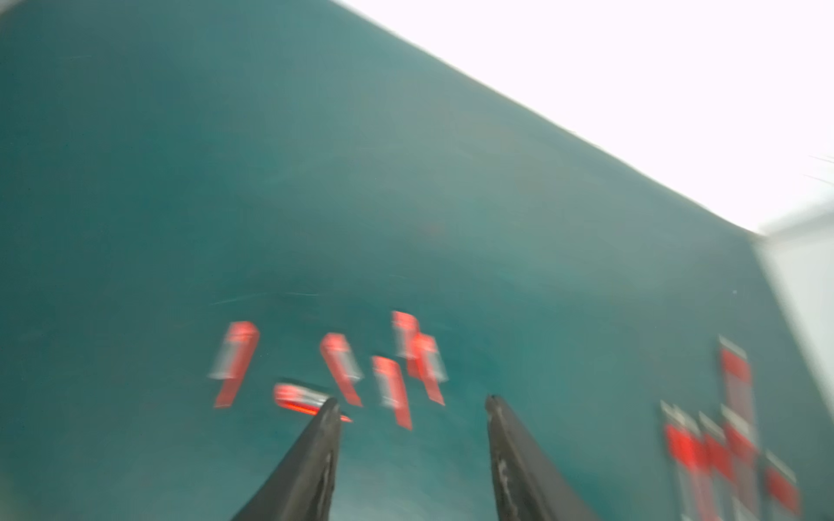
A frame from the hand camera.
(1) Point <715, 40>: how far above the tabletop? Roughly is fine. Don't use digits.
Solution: one hundred seventy-four millimetres
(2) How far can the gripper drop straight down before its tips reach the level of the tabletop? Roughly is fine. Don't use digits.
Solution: one hundred forty-two millimetres
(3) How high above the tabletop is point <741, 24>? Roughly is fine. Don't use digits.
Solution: one hundred ninety-seven millimetres
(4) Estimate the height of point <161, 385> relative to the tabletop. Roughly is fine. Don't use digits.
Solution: zero millimetres
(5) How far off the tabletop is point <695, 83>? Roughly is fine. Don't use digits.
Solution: one hundred thirty-one millimetres
